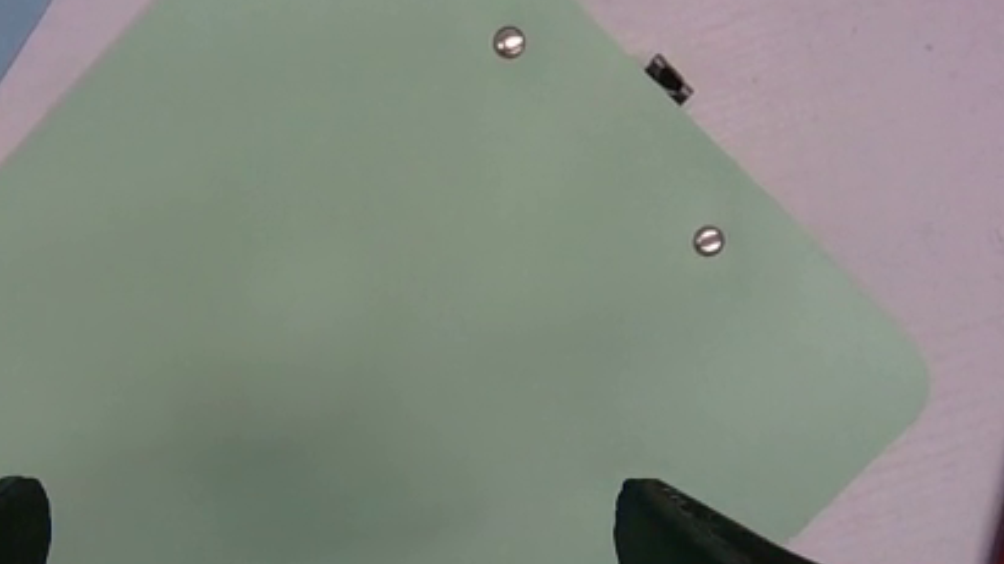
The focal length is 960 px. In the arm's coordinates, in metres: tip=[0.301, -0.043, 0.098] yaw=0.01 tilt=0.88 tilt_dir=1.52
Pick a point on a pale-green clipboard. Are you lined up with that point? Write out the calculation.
Pale-green clipboard: pixel (311, 360)
Where the gripper would land if it went straight down: (321, 452)
Offset right in the picture ≈ -0.002 m
Offset up in the picture ≈ 0.025 m
Picture right, in the arm's axes = (cos(yaw), sin(yaw)) = (cos(0.01), sin(0.01)) = (1.000, 0.010)
Picture up, in the arm's axes = (-sin(yaw), cos(yaw)) = (-0.010, 1.000)
Move = offset right · picture right + offset up · picture up = -0.002 · (1.000, 0.010) + 0.025 · (-0.010, 1.000) = (-0.002, 0.025) m
Target = tip + move = (0.301, -0.043) + (-0.002, 0.025) = (0.299, -0.018) m
Length of the move = √((-0.002)² + 0.025²) = 0.025 m
Lined up (within 0.02 m)? 0.025 ≥ 0.02, so no
